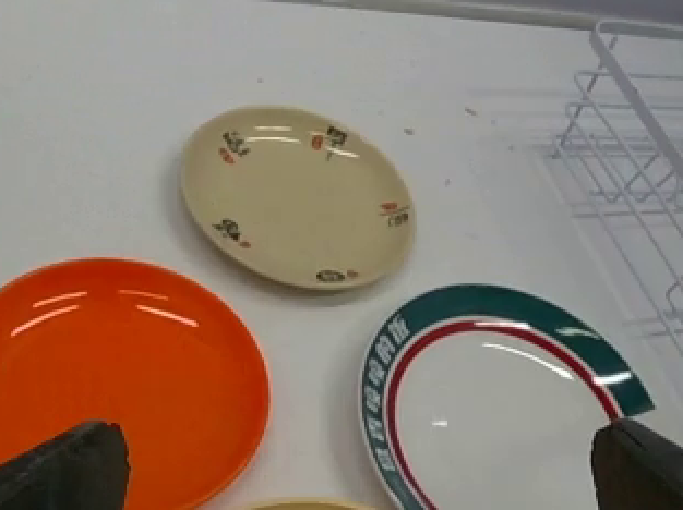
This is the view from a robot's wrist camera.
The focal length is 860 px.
- With sorted(objs, key=lambda o: -o.x), would the orange-red plate at (88, 338) appear before or after a detection at the image's centre column?
- after
- Facing the lens head-on, would the orange-red plate at (88, 338) be off to your right or left?
- right
